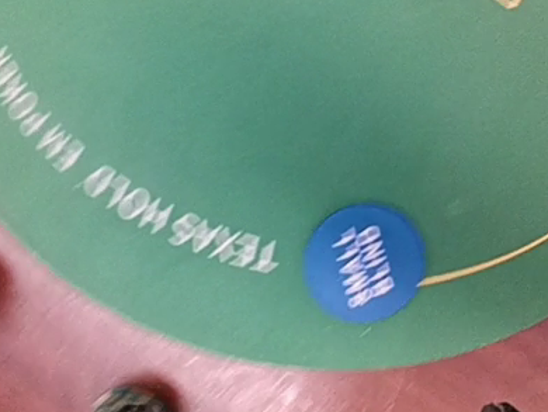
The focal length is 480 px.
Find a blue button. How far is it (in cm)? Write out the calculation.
Pixel: (366, 259)
Endpoints: (307, 263), (425, 263)
Size in the image = 425 - 307 = 118 px
True size ≈ 4.8 cm
Distance from the camera = focal length * true size / size in the image = 480 * 4.8 / 118 = 19.5 cm
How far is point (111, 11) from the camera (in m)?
0.189
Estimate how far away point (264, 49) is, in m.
0.191
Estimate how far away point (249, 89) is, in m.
0.191
